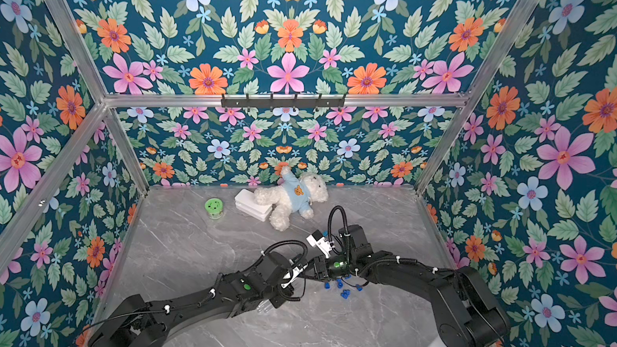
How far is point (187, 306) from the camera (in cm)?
50.5
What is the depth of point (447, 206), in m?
1.103
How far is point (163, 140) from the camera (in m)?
1.086
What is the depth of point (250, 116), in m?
1.017
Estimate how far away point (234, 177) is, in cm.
122.9
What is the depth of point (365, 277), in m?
0.704
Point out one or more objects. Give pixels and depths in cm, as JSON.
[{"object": "green lidded small jar", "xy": [214, 208], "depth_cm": 110.2}, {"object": "white box", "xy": [245, 202], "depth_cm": 111.8}, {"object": "white teddy bear blue hoodie", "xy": [297, 194], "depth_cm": 109.5}]
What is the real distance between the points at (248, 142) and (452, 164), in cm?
76.2
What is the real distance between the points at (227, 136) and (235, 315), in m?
0.693
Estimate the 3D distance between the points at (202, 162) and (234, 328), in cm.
64.6
